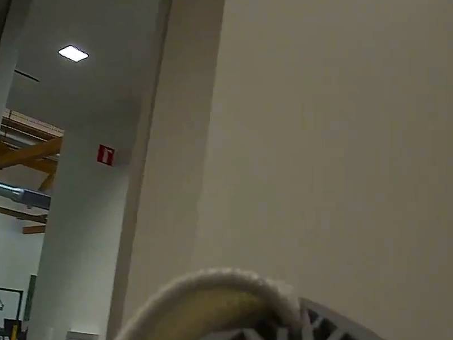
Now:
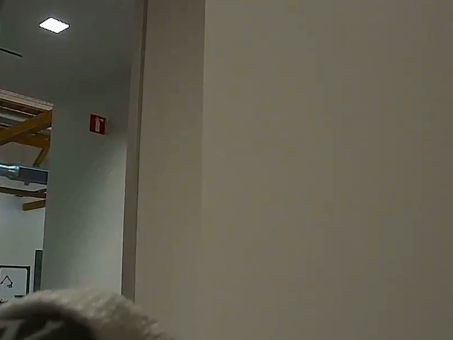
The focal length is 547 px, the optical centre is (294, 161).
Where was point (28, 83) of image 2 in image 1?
[42, 108]
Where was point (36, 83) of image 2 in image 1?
[49, 109]
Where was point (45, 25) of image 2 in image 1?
[64, 53]
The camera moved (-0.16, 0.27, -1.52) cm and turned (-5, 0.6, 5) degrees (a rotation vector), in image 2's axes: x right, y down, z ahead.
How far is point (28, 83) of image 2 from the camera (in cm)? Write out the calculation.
Same point in image 1: (42, 108)
Lens distortion: too large to triangulate
Depth ~ 384.8 cm
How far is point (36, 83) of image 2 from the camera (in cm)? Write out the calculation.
Same point in image 1: (49, 109)
Lens distortion: too large to triangulate
Depth ~ 384.9 cm
